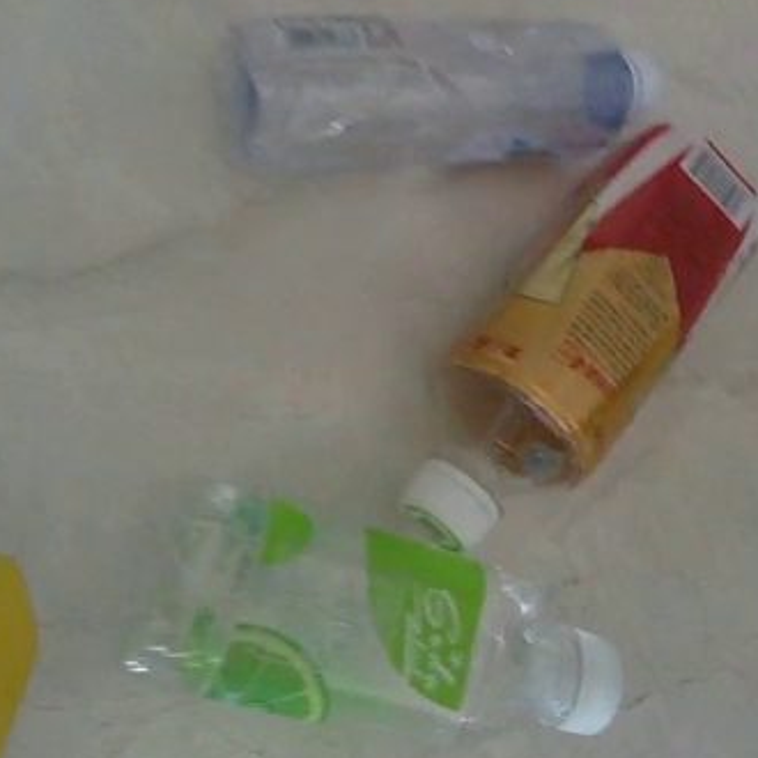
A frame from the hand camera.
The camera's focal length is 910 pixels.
Input: Measuring sideways from the red-labelled bottle seen at (614, 304), which edge of the frame, left or right, could a ruler reach in the shortest distance?
Output: Right
Input: Which direction, as seen by the camera, would carry the red-labelled bottle seen at (614, 304) toward the green-labelled bottle seen at (361, 637) rather than away from it: left or right?
Output: Left
Input: If the picture loses rows of pixels from its bottom, does the red-labelled bottle seen at (614, 304) outlast the green-labelled bottle seen at (361, 637)?
Output: Yes
